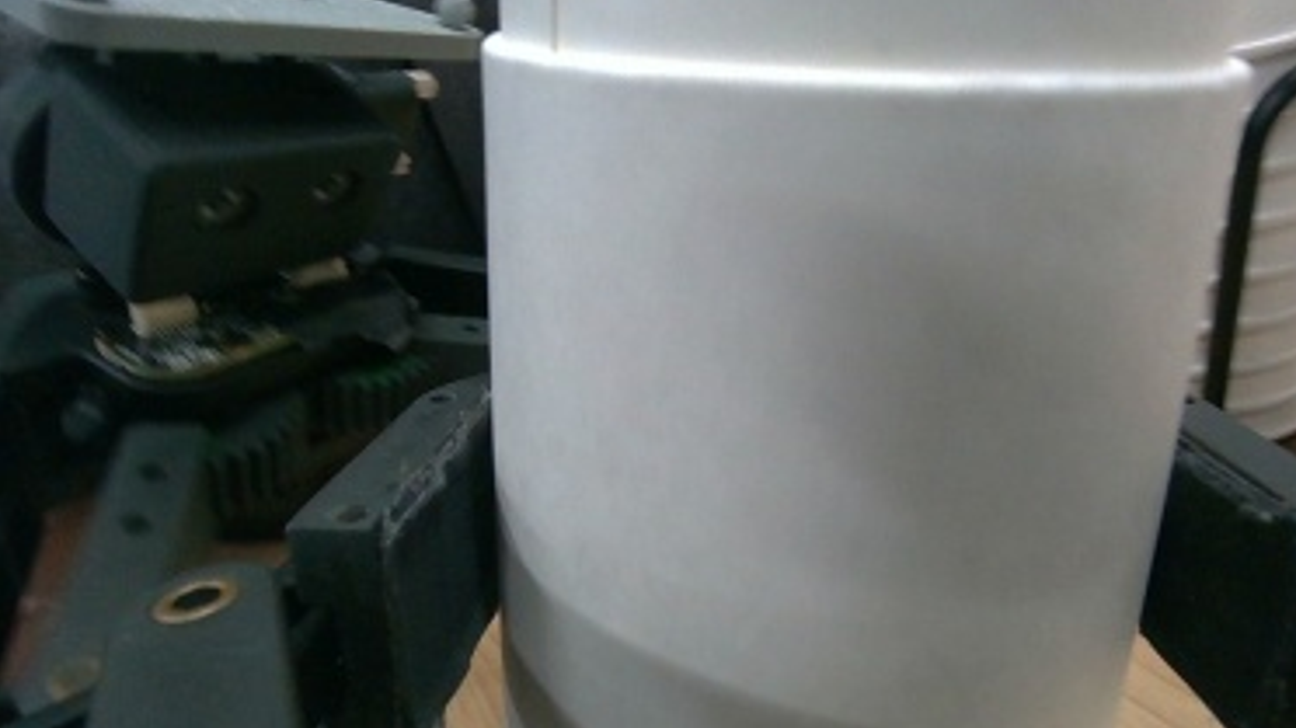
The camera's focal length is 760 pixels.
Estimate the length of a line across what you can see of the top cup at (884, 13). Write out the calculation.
Actual size ≈ 5.2 cm
Endpoints: (503, 13), (1238, 13)
Size in pixels = 1238 - 503 = 735 px
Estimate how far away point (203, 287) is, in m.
0.114
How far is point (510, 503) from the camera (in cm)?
7.0
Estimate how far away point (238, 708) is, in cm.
4.9
